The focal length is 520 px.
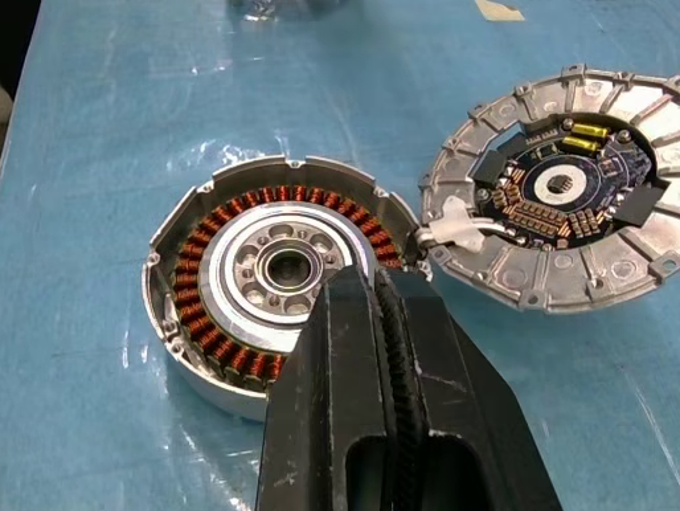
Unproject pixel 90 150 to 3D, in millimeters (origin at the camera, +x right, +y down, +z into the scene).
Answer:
(-125, -53, 253)

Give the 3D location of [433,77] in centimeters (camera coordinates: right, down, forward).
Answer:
(5.3, -10.2, 29.8)

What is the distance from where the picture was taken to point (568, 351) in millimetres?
209

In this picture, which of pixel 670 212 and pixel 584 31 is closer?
pixel 670 212

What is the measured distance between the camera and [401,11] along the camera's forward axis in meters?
0.334

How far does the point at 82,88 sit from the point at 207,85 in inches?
2.74

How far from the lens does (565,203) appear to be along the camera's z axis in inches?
6.88

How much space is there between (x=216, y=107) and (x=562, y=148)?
17.4 cm

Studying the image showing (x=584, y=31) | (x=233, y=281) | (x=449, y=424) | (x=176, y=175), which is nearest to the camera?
(x=449, y=424)

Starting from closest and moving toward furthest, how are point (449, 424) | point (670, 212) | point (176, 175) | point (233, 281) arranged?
1. point (449, 424)
2. point (670, 212)
3. point (233, 281)
4. point (176, 175)

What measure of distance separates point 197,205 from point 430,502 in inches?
5.97

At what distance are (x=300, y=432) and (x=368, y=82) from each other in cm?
25.8

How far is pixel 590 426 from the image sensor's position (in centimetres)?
19.4

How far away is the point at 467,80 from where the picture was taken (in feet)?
0.979

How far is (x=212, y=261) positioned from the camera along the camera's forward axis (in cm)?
18.1

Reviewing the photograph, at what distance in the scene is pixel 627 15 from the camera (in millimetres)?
343

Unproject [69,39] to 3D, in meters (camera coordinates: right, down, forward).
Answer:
(-0.165, -0.132, 0.304)

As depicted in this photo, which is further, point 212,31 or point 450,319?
point 212,31

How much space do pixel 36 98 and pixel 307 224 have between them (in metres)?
0.190

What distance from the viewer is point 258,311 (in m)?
0.171

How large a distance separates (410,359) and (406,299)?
0.013m

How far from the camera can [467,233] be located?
0.178 meters

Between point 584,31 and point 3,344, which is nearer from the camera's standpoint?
point 3,344
